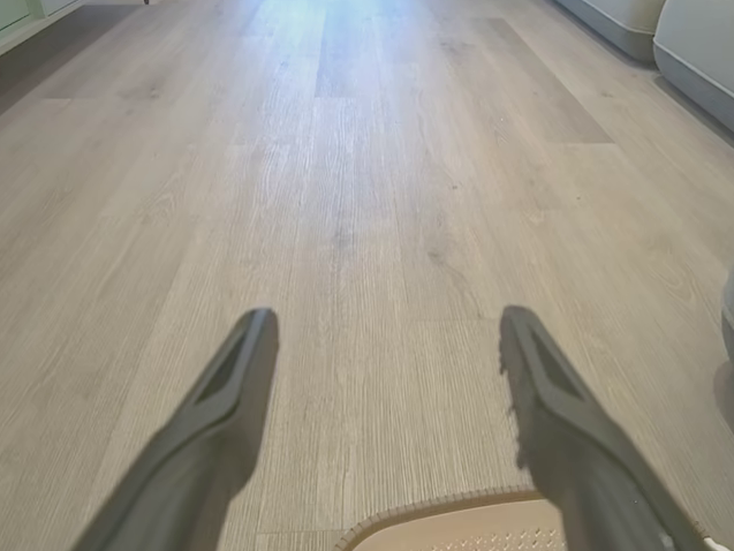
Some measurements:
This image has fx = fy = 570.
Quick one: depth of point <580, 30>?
It's 2.07 m away.

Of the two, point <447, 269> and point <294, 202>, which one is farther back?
Farther: point <294, 202>

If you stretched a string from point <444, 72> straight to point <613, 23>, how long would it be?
The distance is about 0.62 m.

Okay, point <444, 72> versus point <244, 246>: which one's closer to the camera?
It looks like point <244, 246> is nearer.

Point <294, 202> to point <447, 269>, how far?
That's roughly 0.34 m.

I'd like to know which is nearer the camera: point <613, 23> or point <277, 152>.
Point <277, 152> sits closer.

